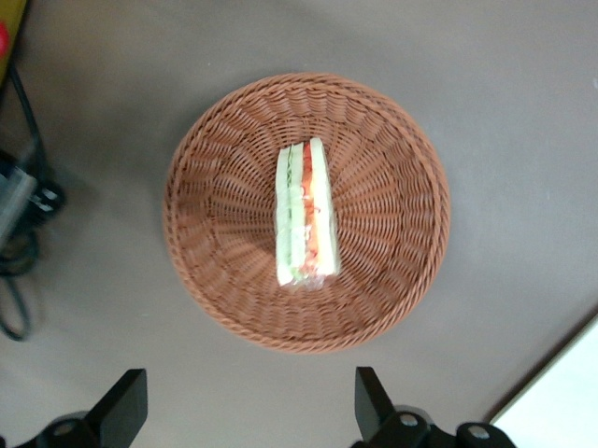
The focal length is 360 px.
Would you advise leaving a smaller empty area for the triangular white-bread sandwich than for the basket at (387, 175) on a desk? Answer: yes
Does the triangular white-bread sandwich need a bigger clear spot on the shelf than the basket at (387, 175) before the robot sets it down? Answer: no
